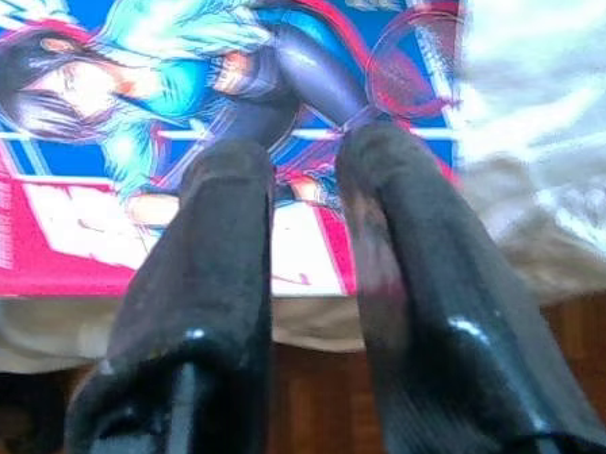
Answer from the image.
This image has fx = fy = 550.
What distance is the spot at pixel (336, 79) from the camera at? 23.8 centimeters
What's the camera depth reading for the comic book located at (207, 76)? 23.4 centimeters
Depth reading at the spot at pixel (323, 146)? 24.1 centimeters
